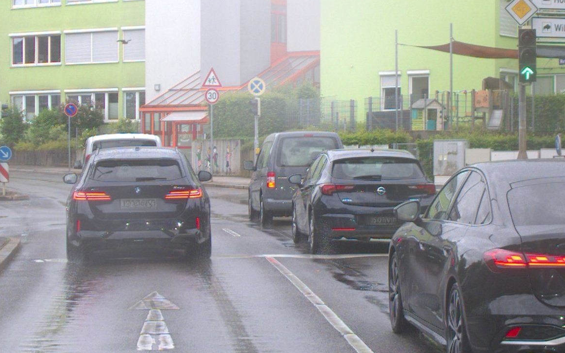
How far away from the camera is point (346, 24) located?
7535 centimetres

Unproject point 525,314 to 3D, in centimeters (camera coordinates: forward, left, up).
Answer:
(962, -139, -79)

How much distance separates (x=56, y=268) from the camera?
20.9 meters

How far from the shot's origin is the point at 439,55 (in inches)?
2867

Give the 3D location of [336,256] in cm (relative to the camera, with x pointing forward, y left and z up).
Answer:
(2231, -73, -106)

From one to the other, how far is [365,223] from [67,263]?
403 cm

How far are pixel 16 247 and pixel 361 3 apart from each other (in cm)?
5347

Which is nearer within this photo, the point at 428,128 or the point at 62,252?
the point at 62,252

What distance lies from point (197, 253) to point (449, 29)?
52683mm

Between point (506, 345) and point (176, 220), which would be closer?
point (506, 345)

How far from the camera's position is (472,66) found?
71843 mm

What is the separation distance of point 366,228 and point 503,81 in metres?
44.9

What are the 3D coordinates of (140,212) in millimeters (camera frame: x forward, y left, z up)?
(20862, 1770, -452)

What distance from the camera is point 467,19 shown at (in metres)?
72.0

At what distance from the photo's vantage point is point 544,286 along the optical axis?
956cm

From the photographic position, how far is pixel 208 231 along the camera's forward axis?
68.6 feet

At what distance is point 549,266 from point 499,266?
0.30m

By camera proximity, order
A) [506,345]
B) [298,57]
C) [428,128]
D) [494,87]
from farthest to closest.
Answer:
[298,57] > [494,87] > [428,128] > [506,345]

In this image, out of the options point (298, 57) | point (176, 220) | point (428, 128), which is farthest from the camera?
point (298, 57)

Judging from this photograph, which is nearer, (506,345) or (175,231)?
(506,345)

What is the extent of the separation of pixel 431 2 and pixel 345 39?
14.9 ft

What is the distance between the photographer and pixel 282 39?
256 ft

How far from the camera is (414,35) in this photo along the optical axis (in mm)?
73368
